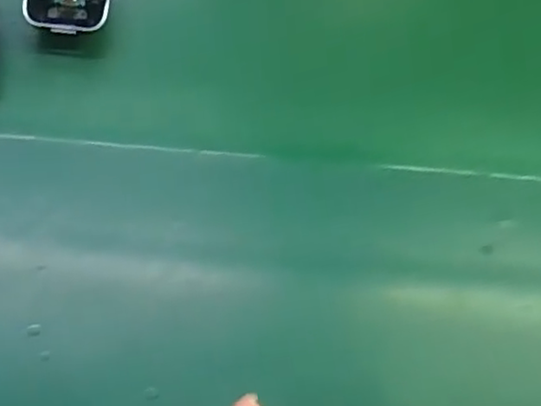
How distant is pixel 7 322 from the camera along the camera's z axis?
0.934 ft

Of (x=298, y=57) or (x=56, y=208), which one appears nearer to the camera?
(x=56, y=208)

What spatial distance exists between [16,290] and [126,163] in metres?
0.083

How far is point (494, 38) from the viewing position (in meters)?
0.763

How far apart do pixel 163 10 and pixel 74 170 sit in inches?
26.61

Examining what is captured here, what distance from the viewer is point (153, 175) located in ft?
1.088

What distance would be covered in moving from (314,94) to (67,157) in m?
0.566

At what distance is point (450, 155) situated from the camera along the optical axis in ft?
2.393

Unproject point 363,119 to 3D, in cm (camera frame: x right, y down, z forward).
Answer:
(9.4, -9.2, 81.0)

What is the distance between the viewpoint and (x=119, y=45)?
898 mm

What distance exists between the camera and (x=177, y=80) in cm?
90.5

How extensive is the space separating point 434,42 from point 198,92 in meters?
0.279

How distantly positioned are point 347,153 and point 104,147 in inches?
18.92

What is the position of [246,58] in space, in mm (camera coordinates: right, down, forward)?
(-36, -184, 896)

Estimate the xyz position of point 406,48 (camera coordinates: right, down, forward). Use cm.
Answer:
(13.8, -17.0, 81.9)

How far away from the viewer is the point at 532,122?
0.709 m

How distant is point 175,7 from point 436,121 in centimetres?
40.5

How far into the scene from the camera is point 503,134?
72.1 centimetres

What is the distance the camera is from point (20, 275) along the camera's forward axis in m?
0.293
